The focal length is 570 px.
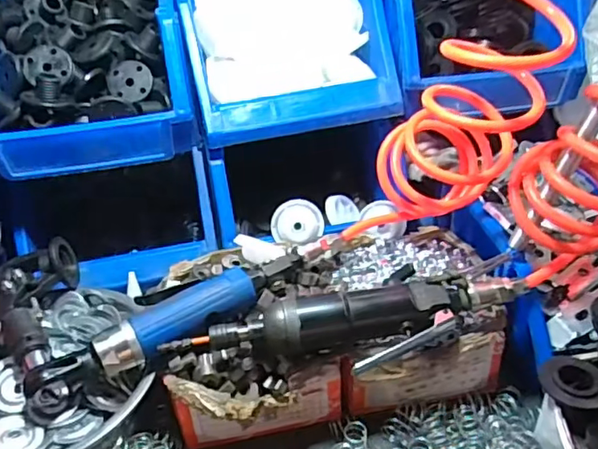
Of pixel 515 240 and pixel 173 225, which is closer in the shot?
pixel 515 240

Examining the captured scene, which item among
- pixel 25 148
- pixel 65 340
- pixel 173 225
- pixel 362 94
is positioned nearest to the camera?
pixel 65 340

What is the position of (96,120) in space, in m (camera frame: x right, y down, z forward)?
(-0.187, -0.096, 0.524)

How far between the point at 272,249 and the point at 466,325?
18.7 centimetres

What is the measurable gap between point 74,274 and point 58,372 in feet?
0.47

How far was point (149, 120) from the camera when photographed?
0.53m

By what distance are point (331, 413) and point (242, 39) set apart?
0.46 metres

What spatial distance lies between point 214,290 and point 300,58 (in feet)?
1.04

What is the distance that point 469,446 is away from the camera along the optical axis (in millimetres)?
430

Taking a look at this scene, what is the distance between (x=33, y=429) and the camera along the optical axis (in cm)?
39.4

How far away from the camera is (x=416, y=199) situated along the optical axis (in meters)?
0.51

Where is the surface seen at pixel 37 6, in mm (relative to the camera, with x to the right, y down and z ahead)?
(-270, -225, 585)

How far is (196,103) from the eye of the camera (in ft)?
1.79

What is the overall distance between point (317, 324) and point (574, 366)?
0.19 m

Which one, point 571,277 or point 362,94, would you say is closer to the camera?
point 571,277

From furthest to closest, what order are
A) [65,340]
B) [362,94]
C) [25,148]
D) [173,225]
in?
[173,225] → [362,94] → [25,148] → [65,340]

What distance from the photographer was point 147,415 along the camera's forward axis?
466 mm

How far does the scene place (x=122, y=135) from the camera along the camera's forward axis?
530 millimetres

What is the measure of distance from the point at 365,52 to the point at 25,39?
0.35 meters

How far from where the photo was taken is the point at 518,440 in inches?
16.98

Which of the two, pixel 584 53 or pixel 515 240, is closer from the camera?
pixel 515 240

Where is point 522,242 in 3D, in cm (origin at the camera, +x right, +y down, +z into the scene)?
(17.6, 1.4, 44.7)

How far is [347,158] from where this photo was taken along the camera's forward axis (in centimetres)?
69.2
